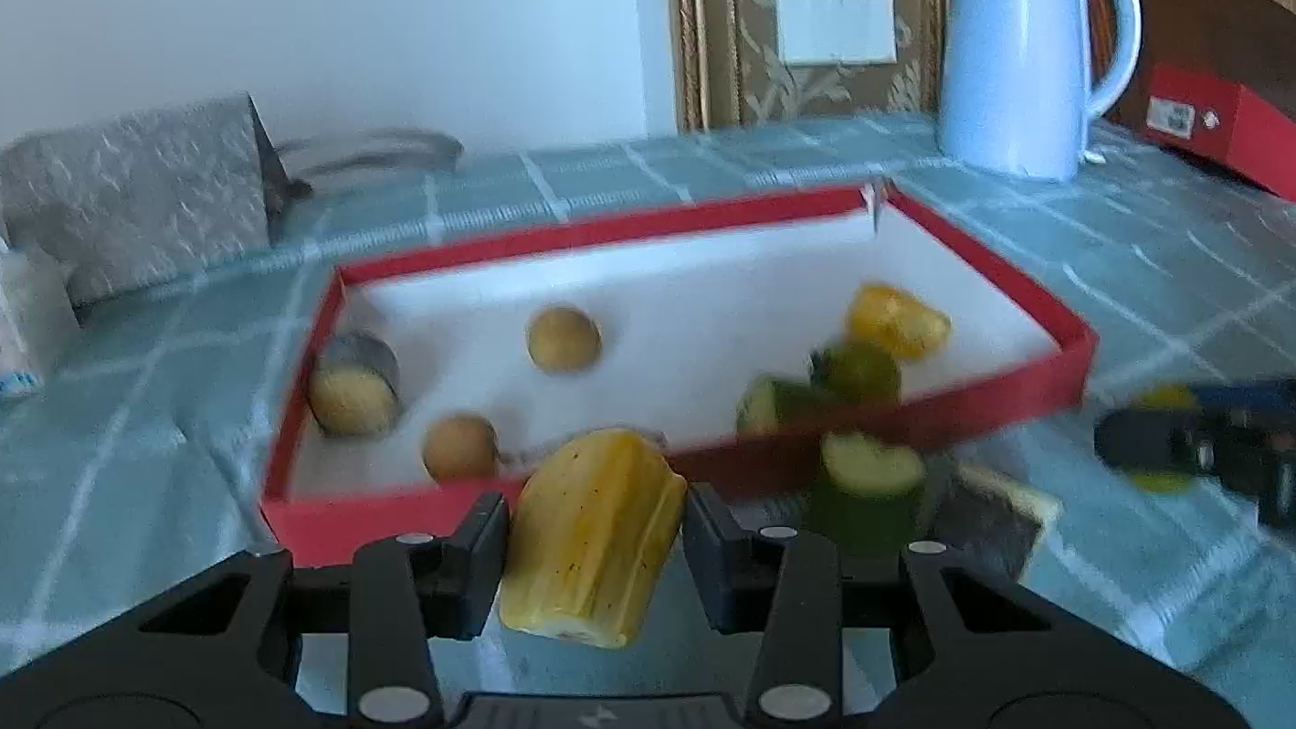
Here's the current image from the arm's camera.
Is the round brown fruit at <564, 339> small enough across to fit a 0.72 inches opening?
No.

Please tell me the depth of the round brown fruit at <564, 339> as seen from the camera. I need it in inches. Digits only.
11.1

